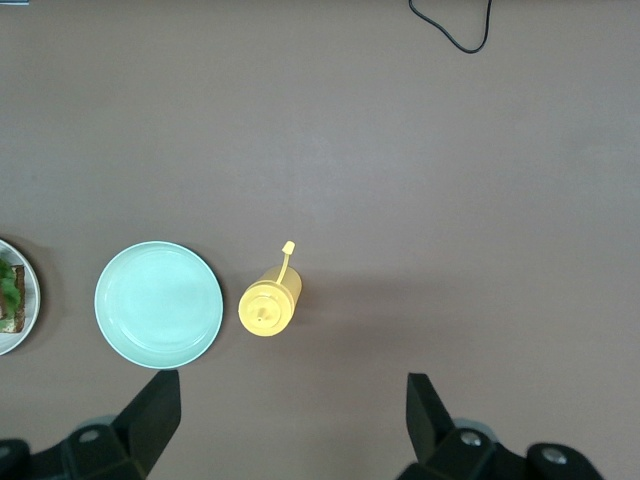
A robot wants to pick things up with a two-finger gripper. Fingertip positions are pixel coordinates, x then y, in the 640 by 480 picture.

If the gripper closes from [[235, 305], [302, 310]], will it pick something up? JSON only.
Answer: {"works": true}

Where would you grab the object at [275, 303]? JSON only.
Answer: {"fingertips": [[268, 269], [268, 338]]}

